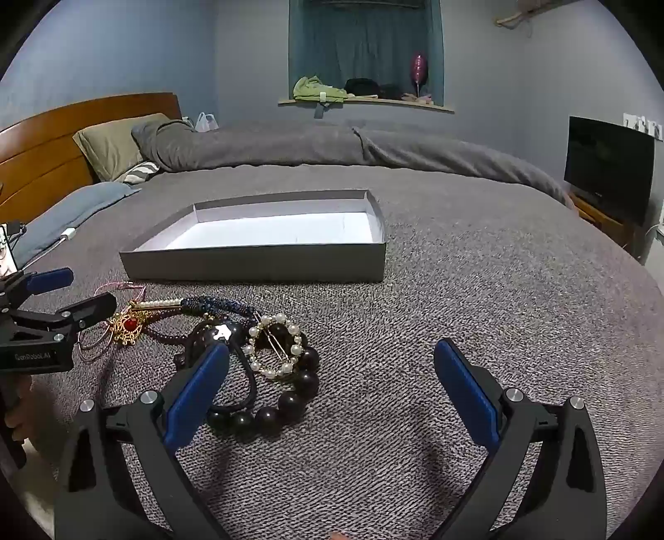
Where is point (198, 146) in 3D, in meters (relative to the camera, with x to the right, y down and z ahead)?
(-0.572, -0.554, 0.920)

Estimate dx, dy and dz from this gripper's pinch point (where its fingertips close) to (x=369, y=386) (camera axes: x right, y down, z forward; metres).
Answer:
(0.022, 0.029, 0.005)

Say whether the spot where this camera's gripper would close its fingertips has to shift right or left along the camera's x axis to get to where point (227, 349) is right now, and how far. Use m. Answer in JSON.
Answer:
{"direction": "left", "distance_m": 0.047}

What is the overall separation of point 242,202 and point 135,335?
27.4 centimetres

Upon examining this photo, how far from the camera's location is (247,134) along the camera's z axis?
0.954 metres

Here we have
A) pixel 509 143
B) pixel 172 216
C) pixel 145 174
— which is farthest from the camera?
pixel 509 143

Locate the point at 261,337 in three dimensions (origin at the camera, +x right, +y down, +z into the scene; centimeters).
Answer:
(-4.5, 4.4, 16.5)

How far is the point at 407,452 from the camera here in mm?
106

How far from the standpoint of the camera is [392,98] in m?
2.010

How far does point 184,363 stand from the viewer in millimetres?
132

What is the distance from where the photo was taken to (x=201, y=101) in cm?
172.7

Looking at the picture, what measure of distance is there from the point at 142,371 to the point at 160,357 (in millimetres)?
19

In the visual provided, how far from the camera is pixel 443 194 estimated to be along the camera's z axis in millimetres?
478

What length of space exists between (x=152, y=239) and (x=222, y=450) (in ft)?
0.971

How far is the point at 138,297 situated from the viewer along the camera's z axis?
0.638 ft

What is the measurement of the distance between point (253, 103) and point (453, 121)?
1899 mm

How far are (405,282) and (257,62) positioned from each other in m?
2.640

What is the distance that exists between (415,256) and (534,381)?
17.4 cm

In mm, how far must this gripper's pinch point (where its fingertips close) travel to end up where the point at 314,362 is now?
20

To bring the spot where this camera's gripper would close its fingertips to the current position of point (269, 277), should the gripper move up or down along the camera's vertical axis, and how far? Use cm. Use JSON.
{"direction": "up", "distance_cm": 3.2}

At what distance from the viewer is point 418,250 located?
27.2 centimetres

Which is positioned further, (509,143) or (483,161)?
(509,143)

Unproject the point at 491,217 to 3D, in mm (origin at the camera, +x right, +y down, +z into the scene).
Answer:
(283, -96, 370)

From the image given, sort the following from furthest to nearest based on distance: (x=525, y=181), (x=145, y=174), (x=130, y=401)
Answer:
(x=145, y=174) > (x=525, y=181) > (x=130, y=401)

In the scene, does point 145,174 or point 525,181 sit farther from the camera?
point 145,174

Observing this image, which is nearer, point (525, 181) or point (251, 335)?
point (251, 335)

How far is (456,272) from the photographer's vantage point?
0.747 ft
